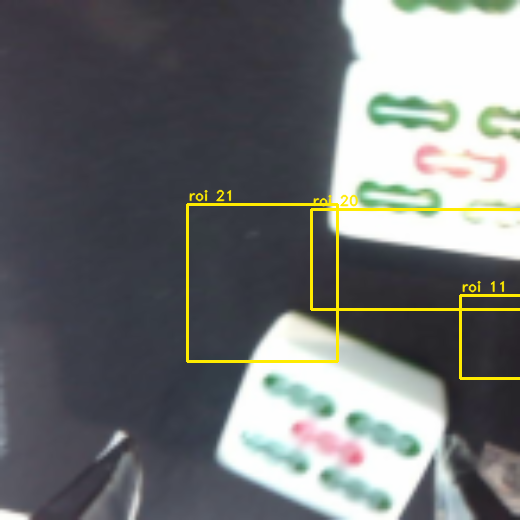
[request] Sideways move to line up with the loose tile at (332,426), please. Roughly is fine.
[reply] right by 0.01 m
